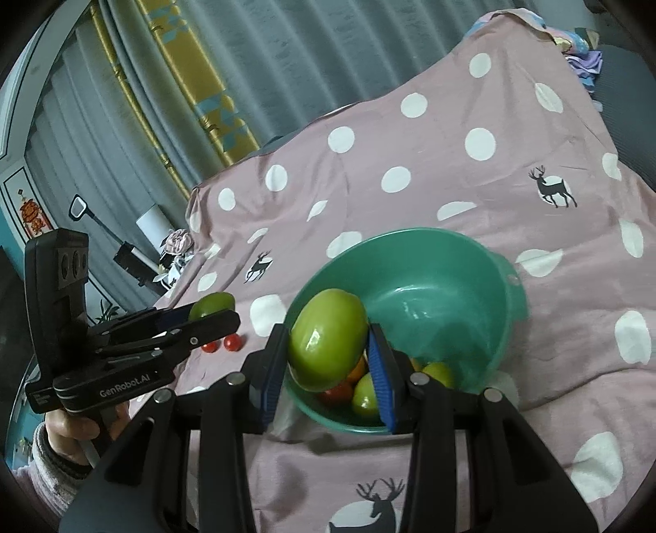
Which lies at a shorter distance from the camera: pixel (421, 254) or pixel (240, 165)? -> pixel (421, 254)
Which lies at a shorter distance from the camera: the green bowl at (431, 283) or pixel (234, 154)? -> the green bowl at (431, 283)
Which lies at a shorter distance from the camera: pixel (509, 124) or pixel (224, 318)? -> pixel (224, 318)
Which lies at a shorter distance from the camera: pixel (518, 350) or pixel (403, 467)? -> pixel (403, 467)
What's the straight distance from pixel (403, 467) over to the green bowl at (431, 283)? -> 7.6 inches
